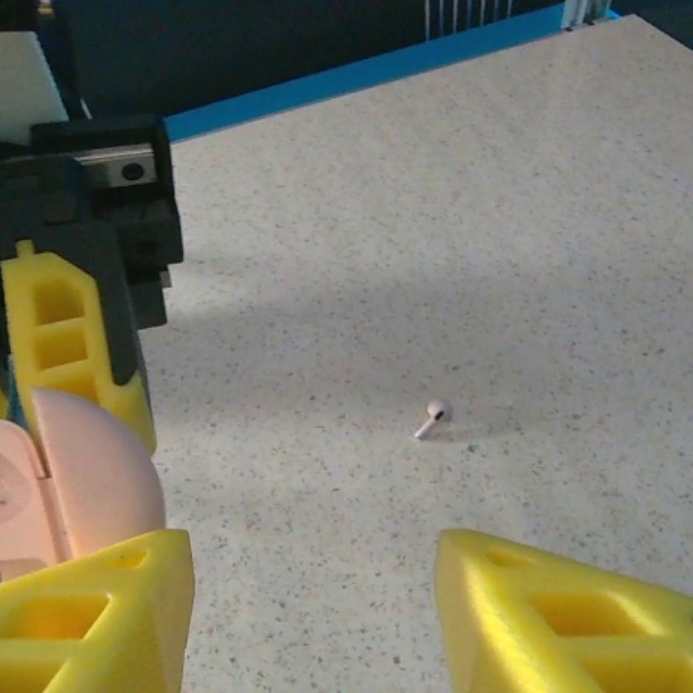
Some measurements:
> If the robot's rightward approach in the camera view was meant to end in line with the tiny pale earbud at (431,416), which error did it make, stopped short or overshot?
stopped short
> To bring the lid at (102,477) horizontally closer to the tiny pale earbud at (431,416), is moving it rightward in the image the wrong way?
no
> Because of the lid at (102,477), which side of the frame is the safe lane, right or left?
right
